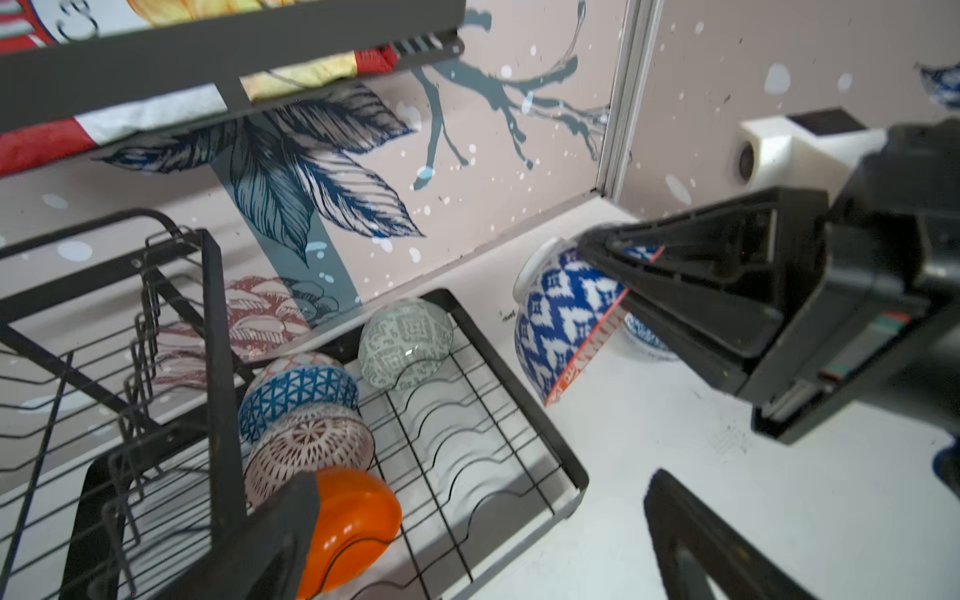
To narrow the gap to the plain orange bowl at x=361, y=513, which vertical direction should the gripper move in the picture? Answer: down
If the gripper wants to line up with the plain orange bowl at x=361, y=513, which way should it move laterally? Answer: left
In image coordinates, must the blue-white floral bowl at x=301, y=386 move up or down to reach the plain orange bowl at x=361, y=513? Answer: down
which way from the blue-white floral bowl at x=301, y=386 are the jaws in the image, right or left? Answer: right
